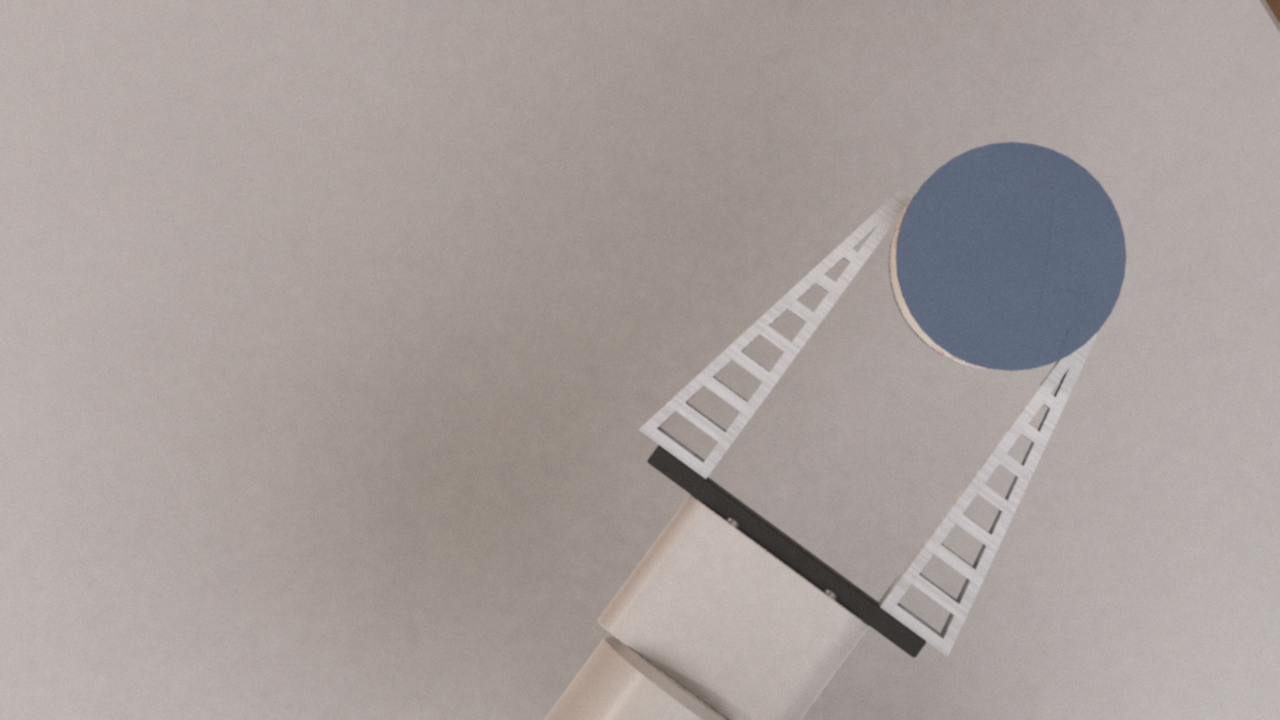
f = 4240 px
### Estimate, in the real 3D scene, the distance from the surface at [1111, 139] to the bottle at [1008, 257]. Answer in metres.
The bottle at [1008, 257] lies at a distance from the surface at [1111, 139] of about 0.31m.

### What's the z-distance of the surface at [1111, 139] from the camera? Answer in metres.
The image puts the surface at [1111, 139] at a depth of 1.42m.

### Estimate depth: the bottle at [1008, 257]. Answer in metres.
In camera coordinates, the bottle at [1008, 257] has a depth of 1.12m.

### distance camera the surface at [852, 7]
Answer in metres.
The distance from the camera to the surface at [852, 7] is 1.43m.

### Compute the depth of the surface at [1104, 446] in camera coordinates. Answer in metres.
In camera coordinates, the surface at [1104, 446] has a depth of 1.41m.

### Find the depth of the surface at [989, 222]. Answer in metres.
The distance between the lens and the surface at [989, 222] is 1.12m.

